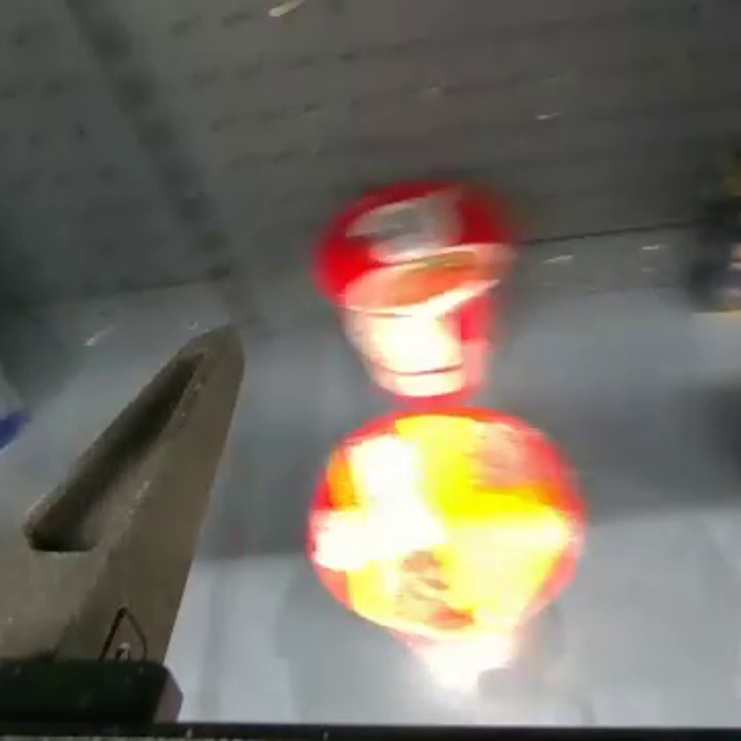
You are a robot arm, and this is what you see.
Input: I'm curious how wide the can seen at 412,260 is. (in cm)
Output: 9.6
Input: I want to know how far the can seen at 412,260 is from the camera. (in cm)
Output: 39.7
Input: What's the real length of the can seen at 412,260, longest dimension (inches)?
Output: 5.3
